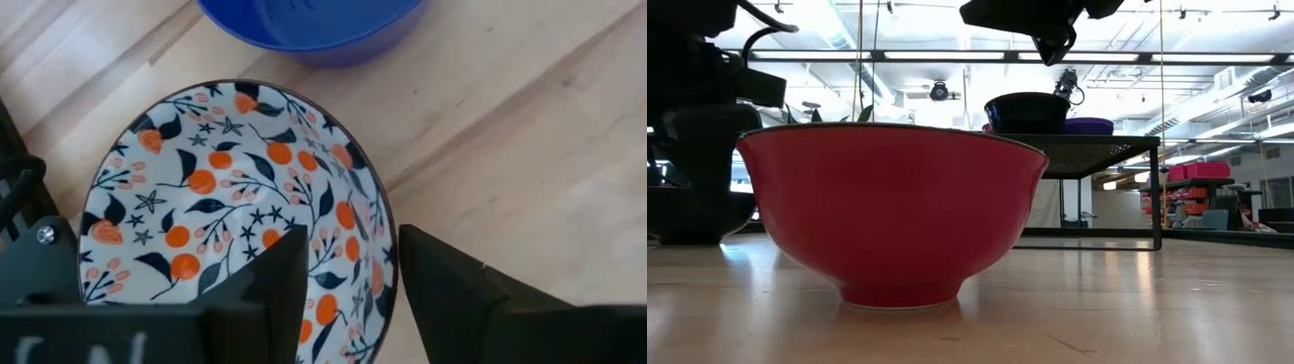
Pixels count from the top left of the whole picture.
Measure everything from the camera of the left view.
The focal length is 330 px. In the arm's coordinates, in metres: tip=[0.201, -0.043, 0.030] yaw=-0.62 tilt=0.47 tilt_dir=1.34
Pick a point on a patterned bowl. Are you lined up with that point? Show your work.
Patterned bowl: at (233, 211)
Where the gripper would land: (360, 239)
Gap right in the image ≈ -0.061 m
Gap up in the image ≈ 0.011 m
Image right, in the arm's axes = (cos(yaw), sin(yaw)) = (cos(-0.62), sin(-0.62)) = (0.814, -0.581)
Image up, in the arm's axes = (-sin(yaw), cos(yaw)) = (0.581, 0.814)
Move = gap right × image right + gap up × image up = -0.061 × (0.814, -0.581) + 0.011 × (0.581, 0.814) = (-0.043, 0.044) m
Target = tip + move = (0.201, -0.043) + (-0.043, 0.044) = (0.158, 0.001) m
Distance to move = √((-0.043)² + 0.044²) = 0.062 m
Lined up (within 0.02 m)? 0.062 ≥ 0.02, so no
